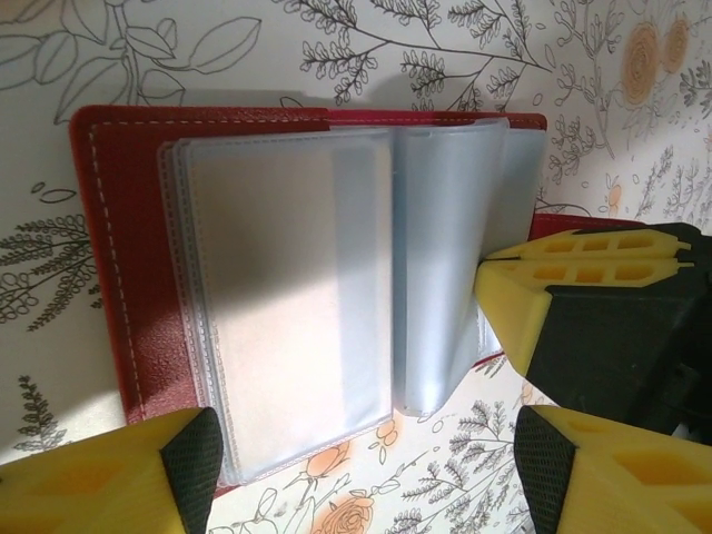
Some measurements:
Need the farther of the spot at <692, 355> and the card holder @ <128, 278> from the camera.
The spot at <692, 355>
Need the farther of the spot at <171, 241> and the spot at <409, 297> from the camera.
The spot at <409, 297>
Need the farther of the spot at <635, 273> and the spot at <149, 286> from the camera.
The spot at <635, 273>
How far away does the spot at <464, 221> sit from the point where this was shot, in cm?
12.9 cm
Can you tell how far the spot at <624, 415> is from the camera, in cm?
13.1 cm
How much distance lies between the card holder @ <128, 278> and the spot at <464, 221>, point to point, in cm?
9.0 cm
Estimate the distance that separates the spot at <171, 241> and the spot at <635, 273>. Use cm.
13.0 cm
